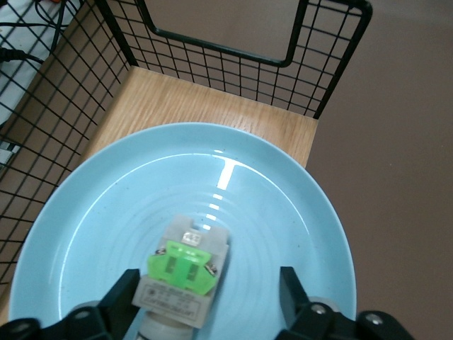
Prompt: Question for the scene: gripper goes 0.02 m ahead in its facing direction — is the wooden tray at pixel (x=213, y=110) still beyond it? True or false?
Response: True.

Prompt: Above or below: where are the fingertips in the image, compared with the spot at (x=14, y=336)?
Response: Above.

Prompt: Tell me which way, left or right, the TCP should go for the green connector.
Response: left

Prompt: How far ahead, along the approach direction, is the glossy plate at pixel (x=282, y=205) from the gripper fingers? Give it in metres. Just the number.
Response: 0.015

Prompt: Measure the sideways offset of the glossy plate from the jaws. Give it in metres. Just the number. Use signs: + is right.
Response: 0.045

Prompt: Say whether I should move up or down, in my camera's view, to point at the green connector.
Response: up

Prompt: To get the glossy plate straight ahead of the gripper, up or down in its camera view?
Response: up

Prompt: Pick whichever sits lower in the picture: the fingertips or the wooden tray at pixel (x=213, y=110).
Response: The fingertips.

